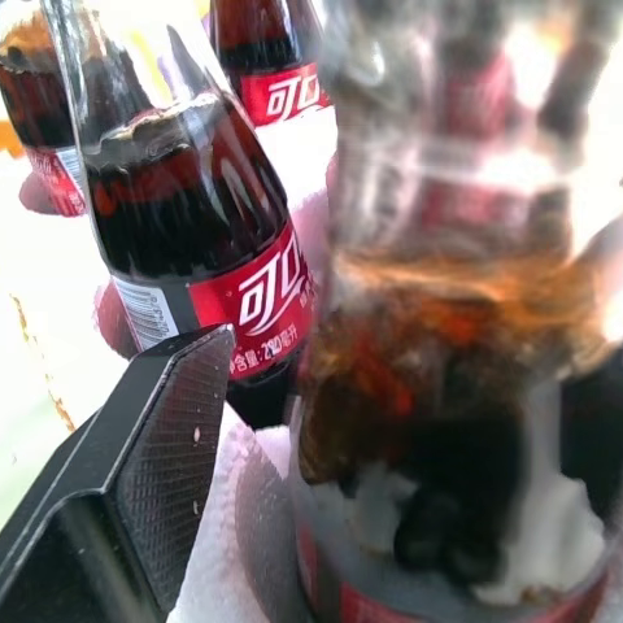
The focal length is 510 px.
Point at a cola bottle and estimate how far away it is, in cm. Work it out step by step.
Pixel: (199, 245)
Edge pixels: (96, 233), (277, 176)
Size in the image = sqrt((277 - 96)**2 + (233 - 176)**2) = 190 px
Physical size ~ 4.6 cm
Depth = focal length * physical size / size in the image = 510 * 4.6 / 190 = 12.3 cm
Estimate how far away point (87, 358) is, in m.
0.120
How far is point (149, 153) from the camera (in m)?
0.112
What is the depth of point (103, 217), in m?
0.119
